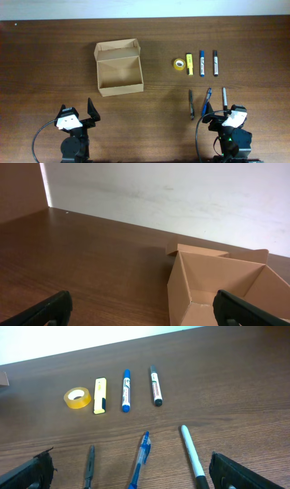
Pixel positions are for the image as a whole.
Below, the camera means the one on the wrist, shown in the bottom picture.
### How much more forward travel do the fingers need to be level with the tape roll located at 77,398?
Around 10.3 inches

### Does the tape roll located at 77,398 appear on the left or right relative to the tool tip?
Left

